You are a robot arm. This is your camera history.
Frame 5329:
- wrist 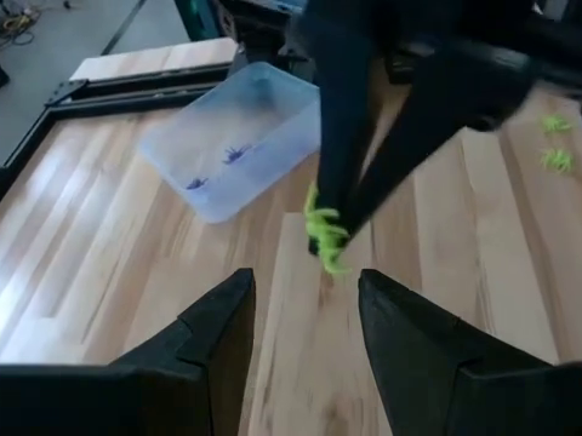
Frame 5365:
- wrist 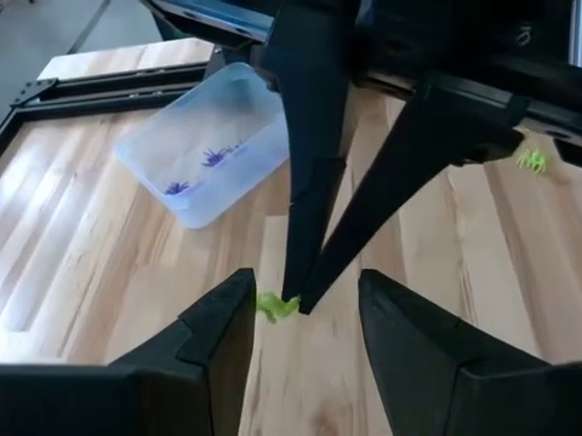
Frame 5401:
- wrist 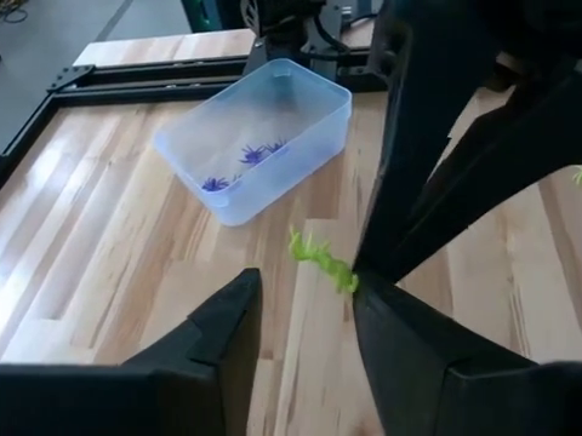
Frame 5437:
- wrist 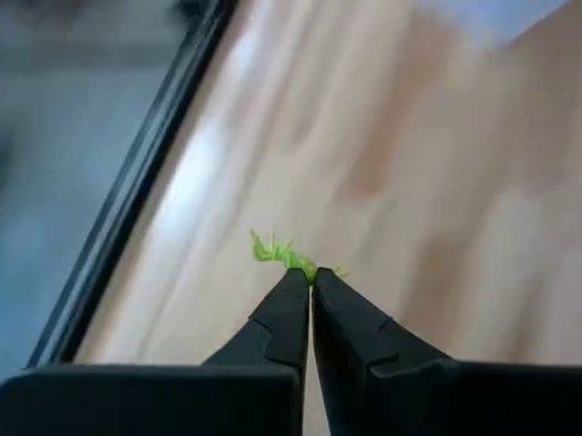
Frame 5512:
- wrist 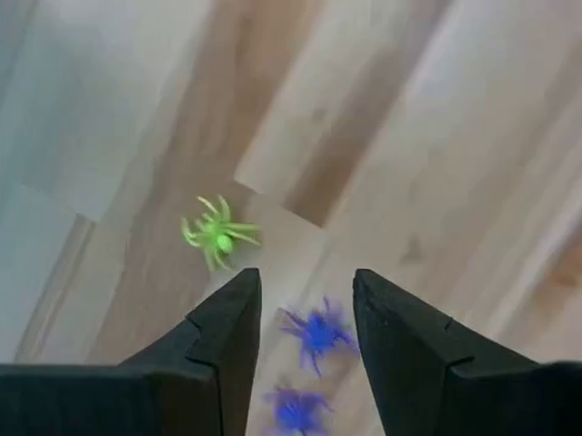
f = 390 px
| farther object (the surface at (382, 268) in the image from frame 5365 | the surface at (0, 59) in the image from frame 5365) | The surface at (0, 59) in the image from frame 5365 |
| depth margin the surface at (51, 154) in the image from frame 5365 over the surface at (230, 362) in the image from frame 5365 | 0.467 m |
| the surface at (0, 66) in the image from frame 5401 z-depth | 2.736 m |
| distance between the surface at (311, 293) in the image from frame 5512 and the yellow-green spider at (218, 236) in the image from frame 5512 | 0.048 m |
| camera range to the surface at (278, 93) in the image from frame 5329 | 0.496 m |
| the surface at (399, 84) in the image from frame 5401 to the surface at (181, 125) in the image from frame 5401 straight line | 0.361 m |
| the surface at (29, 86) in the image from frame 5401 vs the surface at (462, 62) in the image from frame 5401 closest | The surface at (462, 62) in the image from frame 5401 |
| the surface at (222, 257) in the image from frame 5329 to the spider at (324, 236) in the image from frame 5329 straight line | 0.275 m |
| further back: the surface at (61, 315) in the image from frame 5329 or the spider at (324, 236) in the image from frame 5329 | The surface at (61, 315) in the image from frame 5329 |
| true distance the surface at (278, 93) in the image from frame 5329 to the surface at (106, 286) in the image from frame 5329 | 0.304 m |
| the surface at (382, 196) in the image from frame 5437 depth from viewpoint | 0.342 m |
